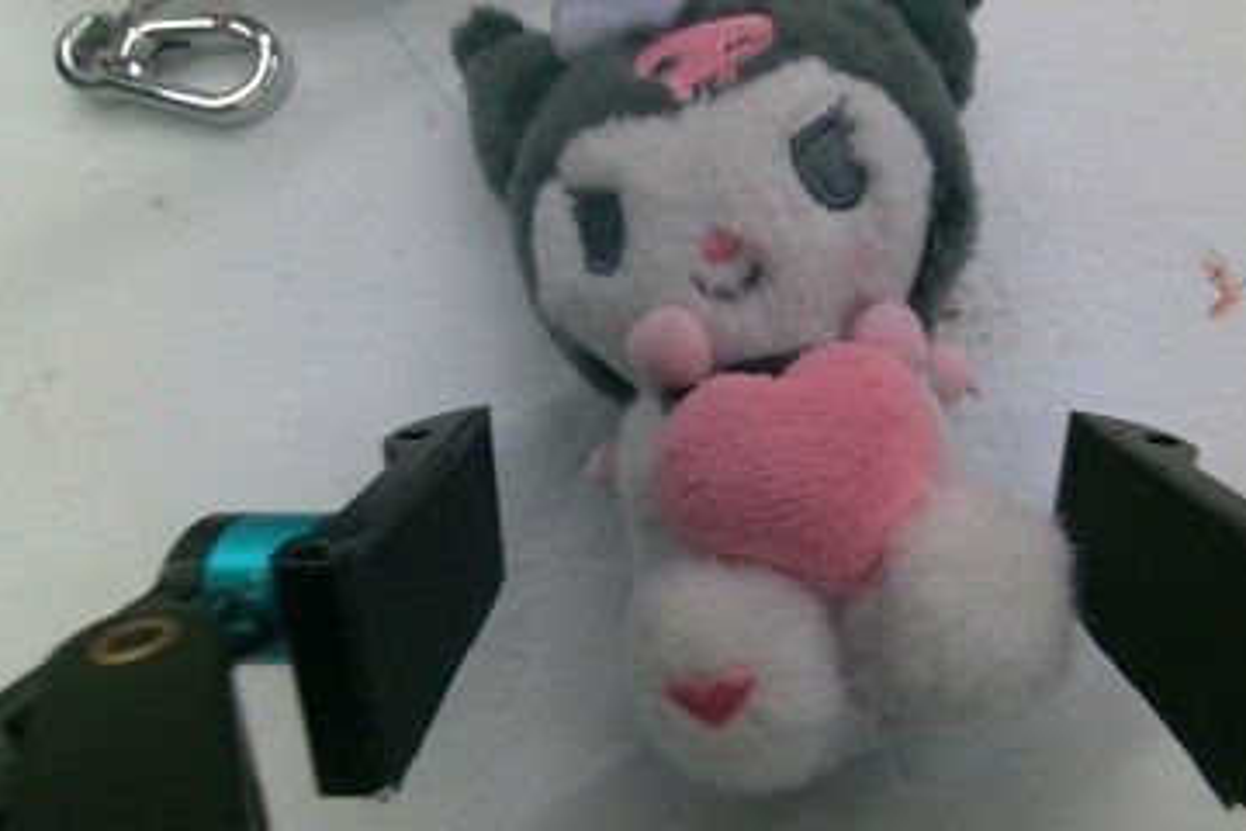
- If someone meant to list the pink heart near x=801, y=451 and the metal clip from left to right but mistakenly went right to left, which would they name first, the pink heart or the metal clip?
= the pink heart
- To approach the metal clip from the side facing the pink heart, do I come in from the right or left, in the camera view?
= right
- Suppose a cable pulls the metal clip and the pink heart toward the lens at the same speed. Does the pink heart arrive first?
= yes
